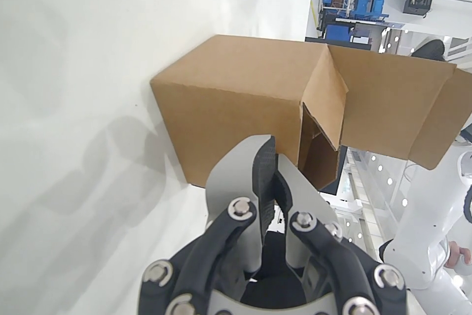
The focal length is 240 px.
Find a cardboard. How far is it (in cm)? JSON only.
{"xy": [320, 98], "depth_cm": 12.5}
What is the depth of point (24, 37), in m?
0.064
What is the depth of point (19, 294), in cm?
7.3
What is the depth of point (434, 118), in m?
0.154
